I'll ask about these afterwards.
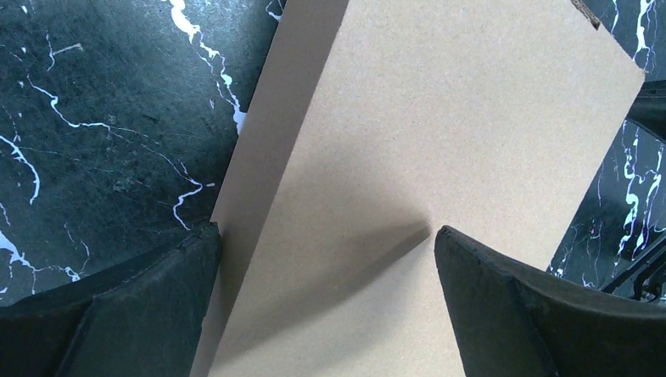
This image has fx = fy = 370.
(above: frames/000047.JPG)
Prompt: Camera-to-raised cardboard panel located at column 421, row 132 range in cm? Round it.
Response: 13 cm.

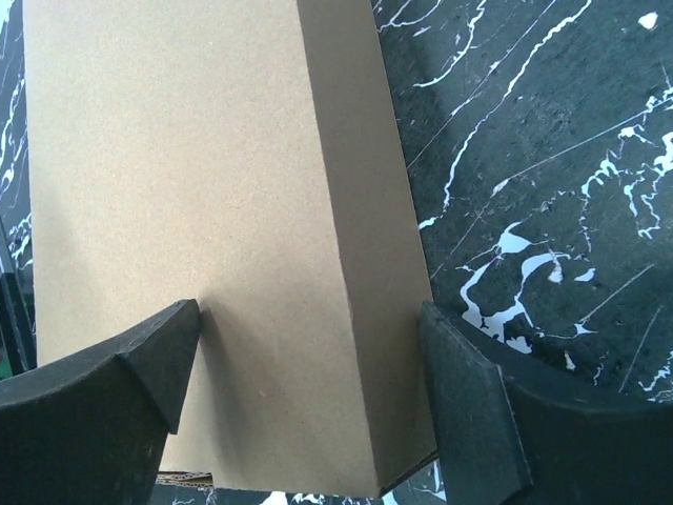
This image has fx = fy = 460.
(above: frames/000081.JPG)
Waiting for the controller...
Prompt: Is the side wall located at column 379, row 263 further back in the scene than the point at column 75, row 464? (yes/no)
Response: Yes.

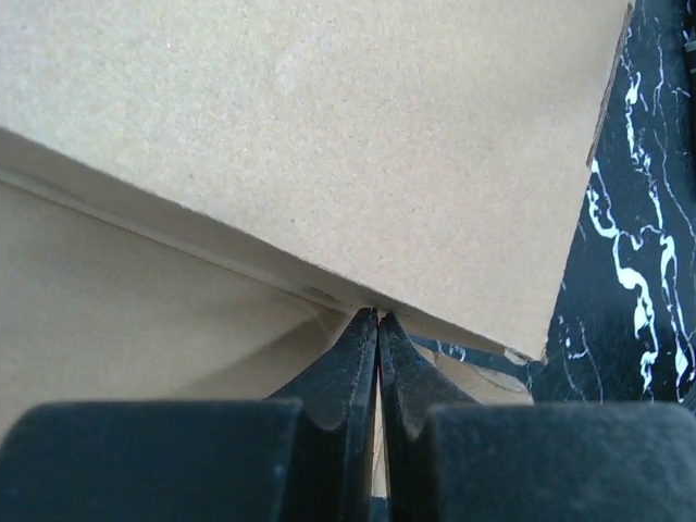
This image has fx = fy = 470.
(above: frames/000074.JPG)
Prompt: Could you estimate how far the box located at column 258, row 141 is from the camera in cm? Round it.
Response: 9 cm.

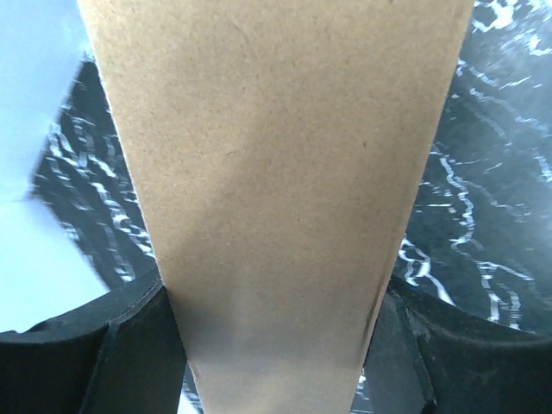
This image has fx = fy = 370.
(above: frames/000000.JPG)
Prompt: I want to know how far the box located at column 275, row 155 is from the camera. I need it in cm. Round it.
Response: 7 cm.

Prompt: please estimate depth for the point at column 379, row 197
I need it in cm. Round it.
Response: 7 cm.

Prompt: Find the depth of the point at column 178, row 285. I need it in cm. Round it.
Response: 10 cm.

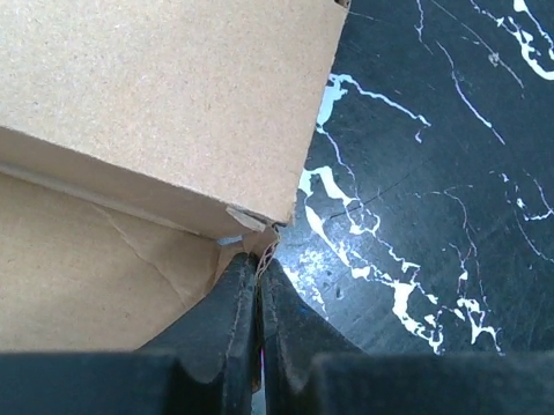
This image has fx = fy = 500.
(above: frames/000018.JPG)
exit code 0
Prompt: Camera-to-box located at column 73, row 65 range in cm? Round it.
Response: 12 cm.

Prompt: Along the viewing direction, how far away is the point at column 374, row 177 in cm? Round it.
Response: 20 cm.

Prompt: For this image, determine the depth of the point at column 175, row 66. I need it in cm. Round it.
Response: 12 cm.

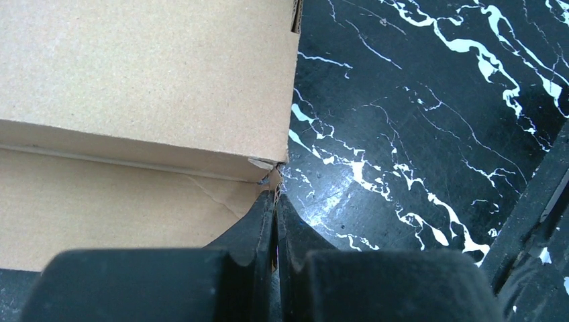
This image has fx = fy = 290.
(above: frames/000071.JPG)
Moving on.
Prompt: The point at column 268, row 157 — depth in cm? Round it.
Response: 12 cm.

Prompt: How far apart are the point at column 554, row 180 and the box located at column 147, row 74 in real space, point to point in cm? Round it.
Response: 29 cm.

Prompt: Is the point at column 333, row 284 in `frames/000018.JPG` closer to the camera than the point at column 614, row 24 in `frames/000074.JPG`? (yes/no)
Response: No.

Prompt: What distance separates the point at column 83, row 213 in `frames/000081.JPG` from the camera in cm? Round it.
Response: 20 cm.

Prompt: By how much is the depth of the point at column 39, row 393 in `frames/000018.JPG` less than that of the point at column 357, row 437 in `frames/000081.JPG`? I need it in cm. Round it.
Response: 8 cm.

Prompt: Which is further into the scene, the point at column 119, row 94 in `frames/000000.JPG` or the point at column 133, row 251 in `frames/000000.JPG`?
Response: The point at column 133, row 251 in `frames/000000.JPG`.

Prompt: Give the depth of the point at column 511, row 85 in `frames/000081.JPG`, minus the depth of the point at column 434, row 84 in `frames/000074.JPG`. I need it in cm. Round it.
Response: 5 cm.

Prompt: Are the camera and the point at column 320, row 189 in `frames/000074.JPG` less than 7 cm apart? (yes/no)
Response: No.

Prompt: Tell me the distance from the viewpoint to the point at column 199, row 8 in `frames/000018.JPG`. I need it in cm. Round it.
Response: 12 cm.

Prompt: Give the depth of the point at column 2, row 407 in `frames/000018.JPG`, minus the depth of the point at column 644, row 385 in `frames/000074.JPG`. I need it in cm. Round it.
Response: -24 cm.

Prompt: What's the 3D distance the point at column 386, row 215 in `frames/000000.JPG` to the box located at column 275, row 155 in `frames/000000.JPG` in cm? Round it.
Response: 3 cm.

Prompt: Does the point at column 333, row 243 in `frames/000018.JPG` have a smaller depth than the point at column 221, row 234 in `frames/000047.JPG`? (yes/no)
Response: No.

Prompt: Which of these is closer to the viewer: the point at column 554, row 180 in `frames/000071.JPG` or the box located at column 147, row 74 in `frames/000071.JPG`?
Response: The box located at column 147, row 74 in `frames/000071.JPG`.

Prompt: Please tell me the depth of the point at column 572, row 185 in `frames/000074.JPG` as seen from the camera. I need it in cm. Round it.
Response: 13 cm.

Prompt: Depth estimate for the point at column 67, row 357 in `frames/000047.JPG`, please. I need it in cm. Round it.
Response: 6 cm.

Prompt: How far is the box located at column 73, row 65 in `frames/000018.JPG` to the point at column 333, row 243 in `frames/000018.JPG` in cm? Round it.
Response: 12 cm.

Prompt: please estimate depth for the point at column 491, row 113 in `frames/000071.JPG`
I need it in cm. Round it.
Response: 22 cm.

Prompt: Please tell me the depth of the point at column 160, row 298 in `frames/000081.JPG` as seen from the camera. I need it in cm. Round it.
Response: 16 cm.

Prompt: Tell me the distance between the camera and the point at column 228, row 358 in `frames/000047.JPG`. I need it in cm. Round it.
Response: 13 cm.

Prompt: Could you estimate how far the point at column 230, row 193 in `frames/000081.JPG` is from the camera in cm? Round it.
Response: 14 cm.

